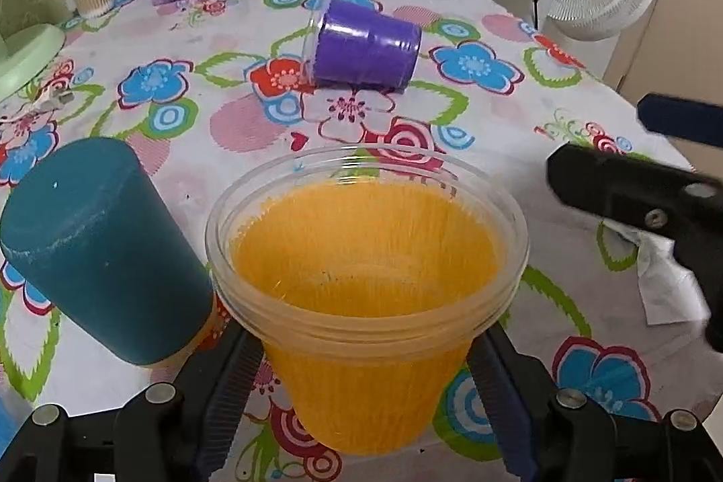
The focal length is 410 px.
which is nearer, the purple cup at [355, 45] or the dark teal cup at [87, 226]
dark teal cup

